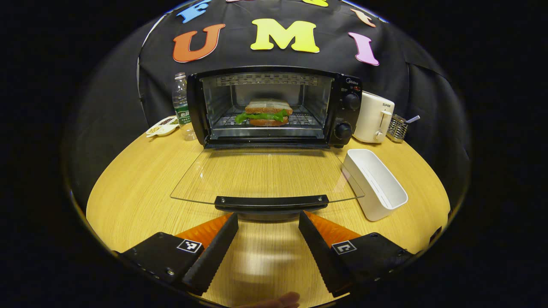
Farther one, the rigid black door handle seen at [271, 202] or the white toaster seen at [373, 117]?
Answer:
The white toaster
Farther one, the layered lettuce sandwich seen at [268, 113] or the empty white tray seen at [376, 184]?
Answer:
The layered lettuce sandwich
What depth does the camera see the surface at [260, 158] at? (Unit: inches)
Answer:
About 11.2 in
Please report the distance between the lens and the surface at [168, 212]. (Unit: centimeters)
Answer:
About 15.7 cm
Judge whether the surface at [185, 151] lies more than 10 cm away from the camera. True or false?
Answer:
True
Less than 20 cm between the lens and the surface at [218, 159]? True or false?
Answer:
False
